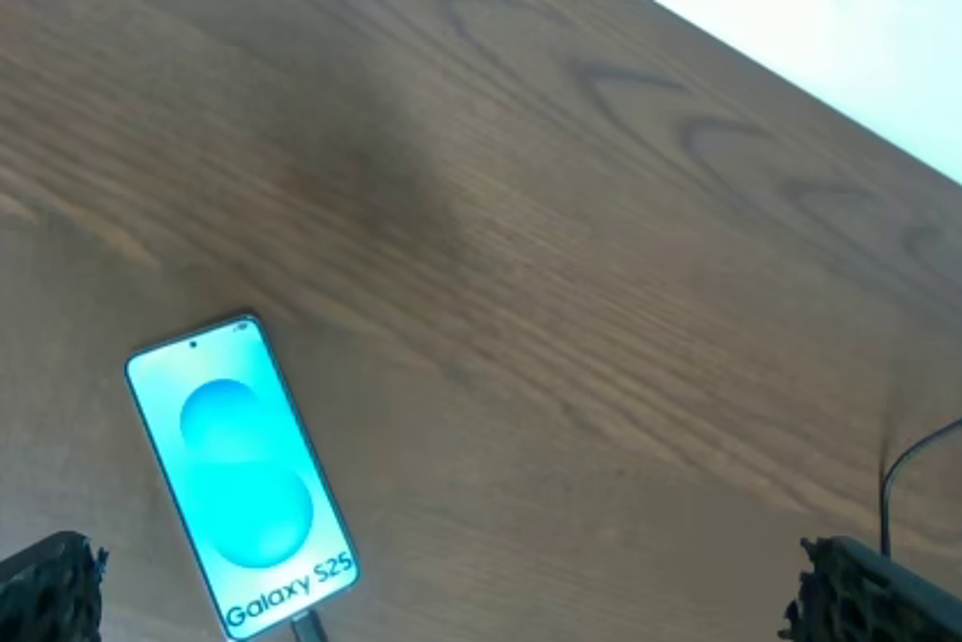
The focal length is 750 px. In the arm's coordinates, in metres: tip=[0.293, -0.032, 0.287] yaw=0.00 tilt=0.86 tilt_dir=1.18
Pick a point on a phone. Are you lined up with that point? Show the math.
Phone: pixel (229, 442)
Spot straight below the gripper: (188, 565)
Error right in the picture ≈ 0.012 m
Error up in the picture ≈ 0.057 m
Picture right, in the arm's axes = (cos(yaw), sin(yaw)) = (cos(0.00), sin(0.00)) = (1.000, 0.000)
Picture up, in the arm's axes = (-sin(yaw), cos(yaw)) = (0.000, 1.000)
Move = error right × picture right + error up × picture up = 0.012 × (1.000, 0.000) + 0.057 × (0.000, 1.000) = (0.012, 0.057) m
Goal = tip + move = (0.293, -0.032) + (0.012, 0.057) = (0.305, 0.025) m
Distance to move = √(0.012² + 0.057²) = 0.058 m
Lined up (within 0.02 m)? 0.058 ≥ 0.02, so no
